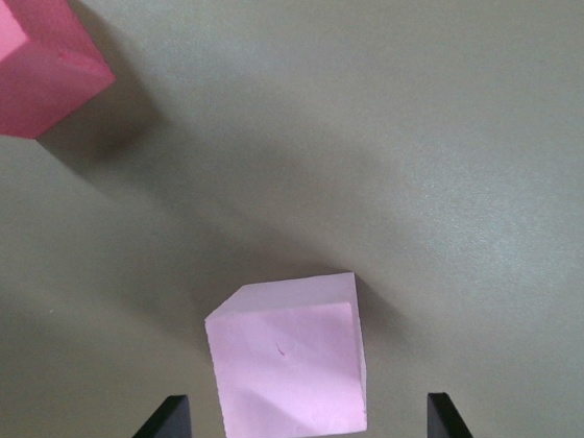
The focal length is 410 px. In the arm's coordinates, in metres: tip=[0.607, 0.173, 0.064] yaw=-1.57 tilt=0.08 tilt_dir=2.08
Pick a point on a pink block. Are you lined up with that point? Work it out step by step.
Pink block: pixel (286, 346)
Going straight down, the gripper lands at: (312, 388)
Error right in the picture ≈ -0.011 m
Error up in the picture ≈ 0.018 m
Picture right, in the arm's axes = (cos(yaw), sin(yaw)) = (cos(-1.57), sin(-1.57)) = (0.001, -1.000)
Picture up, in the arm's axes = (-sin(yaw), cos(yaw)) = (1.000, 0.001)
Move = error right × picture right + error up × picture up = -0.011 × (0.001, -1.000) + 0.018 × (1.000, 0.001) = (0.018, 0.011) m
Target = tip + move = (0.607, 0.173) + (0.018, 0.011) = (0.625, 0.184) m
Distance to move = √(0.018² + 0.011²) = 0.021 m
Lined up (within 0.02 m)? 0.021 ≥ 0.02, so no
